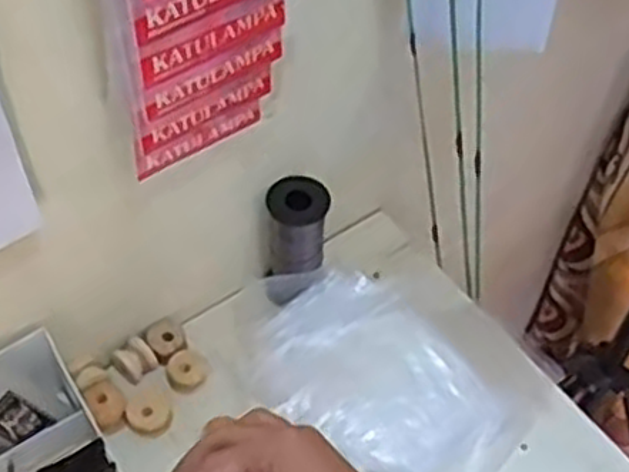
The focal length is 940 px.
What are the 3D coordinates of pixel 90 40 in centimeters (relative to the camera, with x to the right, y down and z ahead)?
(-12.7, -11.1, 53.2)

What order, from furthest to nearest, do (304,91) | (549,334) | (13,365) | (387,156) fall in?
(549,334) → (387,156) → (304,91) → (13,365)

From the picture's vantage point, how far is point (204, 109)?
1.944ft

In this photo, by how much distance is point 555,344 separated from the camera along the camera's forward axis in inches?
52.25

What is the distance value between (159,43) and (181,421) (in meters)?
0.329

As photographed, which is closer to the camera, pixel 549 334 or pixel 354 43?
pixel 354 43

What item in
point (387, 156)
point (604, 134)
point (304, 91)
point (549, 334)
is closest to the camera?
point (304, 91)

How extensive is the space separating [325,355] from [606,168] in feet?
1.663

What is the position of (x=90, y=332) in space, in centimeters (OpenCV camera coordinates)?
(-18.0, 7.8, 74.1)

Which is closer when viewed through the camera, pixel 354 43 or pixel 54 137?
pixel 54 137

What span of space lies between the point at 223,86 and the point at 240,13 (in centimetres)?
5.6

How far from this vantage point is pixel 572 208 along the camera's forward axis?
3.792 ft

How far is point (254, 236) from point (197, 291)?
6.5 cm

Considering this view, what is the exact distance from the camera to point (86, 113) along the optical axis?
56.5 centimetres

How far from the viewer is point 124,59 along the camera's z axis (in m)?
0.523

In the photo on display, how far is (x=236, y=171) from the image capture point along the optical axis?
0.742m

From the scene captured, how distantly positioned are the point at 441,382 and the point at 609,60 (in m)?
0.406

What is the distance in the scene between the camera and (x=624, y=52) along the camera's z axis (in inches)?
37.12

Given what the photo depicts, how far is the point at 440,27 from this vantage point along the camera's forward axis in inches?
25.29

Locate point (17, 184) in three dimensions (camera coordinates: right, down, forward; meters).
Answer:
(-0.175, -0.030, 0.545)

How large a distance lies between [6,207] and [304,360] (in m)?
0.280

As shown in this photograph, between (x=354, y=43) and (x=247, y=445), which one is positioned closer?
(x=247, y=445)

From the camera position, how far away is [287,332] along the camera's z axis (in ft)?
2.466
